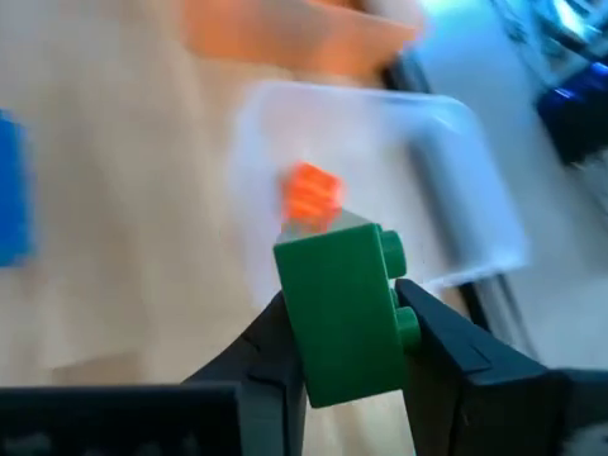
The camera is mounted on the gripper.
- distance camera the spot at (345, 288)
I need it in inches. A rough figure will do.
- ~3 in
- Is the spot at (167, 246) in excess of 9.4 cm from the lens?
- Yes
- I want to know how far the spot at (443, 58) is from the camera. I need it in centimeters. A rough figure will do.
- ~217 cm
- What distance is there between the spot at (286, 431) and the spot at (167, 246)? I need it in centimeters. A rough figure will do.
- ~18 cm
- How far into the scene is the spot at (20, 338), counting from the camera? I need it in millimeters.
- ~180 mm
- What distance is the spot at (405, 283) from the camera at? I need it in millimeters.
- ~100 mm
